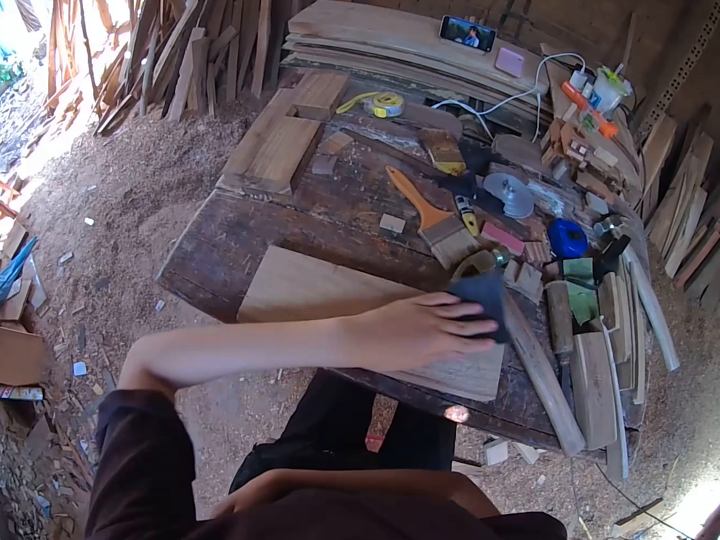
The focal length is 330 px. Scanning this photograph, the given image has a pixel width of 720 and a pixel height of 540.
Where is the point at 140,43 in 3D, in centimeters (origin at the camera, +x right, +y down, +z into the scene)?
(-166.0, -177.9, 168.4)

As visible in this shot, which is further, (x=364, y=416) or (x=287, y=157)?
(x=364, y=416)

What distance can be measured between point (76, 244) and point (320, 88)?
1653mm

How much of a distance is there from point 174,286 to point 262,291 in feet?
0.505

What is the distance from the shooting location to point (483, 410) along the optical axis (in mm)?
372

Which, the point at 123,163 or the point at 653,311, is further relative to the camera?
the point at 123,163

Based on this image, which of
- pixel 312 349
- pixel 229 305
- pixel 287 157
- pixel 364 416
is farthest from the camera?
pixel 364 416

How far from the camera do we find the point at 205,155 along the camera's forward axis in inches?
62.67

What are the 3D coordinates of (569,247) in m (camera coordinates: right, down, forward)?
(0.333, -0.038, 0.452)

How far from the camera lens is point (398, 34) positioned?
0.766 m

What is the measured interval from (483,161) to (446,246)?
0.236 m

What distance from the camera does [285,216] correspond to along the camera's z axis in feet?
1.526

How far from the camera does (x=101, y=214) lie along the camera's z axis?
4.689 feet

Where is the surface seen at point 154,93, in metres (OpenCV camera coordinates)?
(-1.396, -1.234, 1.728)

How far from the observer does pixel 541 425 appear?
0.363 meters

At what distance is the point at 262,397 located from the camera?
116.8 cm

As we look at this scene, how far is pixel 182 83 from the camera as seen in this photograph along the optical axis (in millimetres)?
1632

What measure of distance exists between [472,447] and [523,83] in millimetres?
1280

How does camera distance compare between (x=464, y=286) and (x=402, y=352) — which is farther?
(x=464, y=286)

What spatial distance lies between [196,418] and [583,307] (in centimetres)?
131.1

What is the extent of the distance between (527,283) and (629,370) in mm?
219

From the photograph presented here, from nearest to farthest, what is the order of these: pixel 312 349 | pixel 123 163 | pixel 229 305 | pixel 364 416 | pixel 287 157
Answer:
pixel 312 349
pixel 229 305
pixel 287 157
pixel 364 416
pixel 123 163

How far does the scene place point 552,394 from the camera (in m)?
0.358
